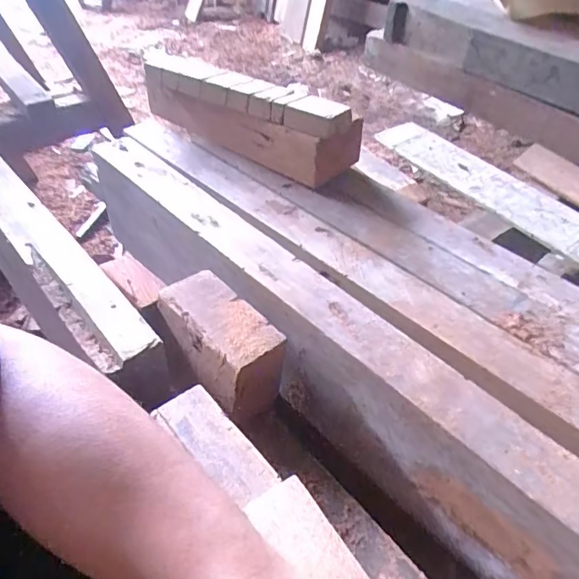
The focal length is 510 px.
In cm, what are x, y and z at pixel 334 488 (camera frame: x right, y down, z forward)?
(3.8, 16.9, 42.9)

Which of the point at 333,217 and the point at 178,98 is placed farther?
the point at 178,98

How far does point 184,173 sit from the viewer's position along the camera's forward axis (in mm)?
602

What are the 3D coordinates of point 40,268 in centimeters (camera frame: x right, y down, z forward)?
(-23.1, -1.9, 47.0)

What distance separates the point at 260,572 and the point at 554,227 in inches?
30.73

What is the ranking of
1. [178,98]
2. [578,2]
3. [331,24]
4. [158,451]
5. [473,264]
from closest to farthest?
[158,451] < [473,264] < [178,98] < [578,2] < [331,24]

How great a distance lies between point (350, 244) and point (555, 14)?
93.5 cm

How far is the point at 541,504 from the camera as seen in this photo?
32.6 cm

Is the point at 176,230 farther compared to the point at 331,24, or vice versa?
the point at 331,24

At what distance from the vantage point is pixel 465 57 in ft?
3.676

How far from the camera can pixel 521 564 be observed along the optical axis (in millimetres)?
370

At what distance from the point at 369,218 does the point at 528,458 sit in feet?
0.973

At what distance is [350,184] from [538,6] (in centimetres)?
81.7

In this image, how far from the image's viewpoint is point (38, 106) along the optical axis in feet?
3.541

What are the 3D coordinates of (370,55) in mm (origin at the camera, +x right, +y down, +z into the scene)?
(204, -591, 1280)

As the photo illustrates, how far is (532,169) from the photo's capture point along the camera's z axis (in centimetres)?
96.4

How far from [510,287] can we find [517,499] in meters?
0.208

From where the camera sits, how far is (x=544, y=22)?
1.099 metres

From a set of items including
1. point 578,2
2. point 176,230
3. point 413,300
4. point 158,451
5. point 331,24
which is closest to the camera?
point 158,451

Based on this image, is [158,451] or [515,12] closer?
[158,451]

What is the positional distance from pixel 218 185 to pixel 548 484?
1.402 ft

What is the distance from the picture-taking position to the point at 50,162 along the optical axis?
1.511m

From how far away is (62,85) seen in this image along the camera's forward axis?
2.003 meters
